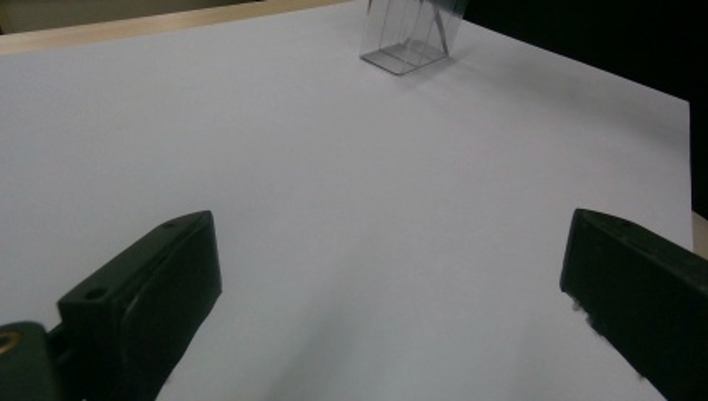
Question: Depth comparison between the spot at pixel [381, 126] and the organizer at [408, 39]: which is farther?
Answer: the organizer at [408, 39]

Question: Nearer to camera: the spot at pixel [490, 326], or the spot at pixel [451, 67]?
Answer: the spot at pixel [490, 326]

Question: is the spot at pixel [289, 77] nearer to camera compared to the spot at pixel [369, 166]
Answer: no

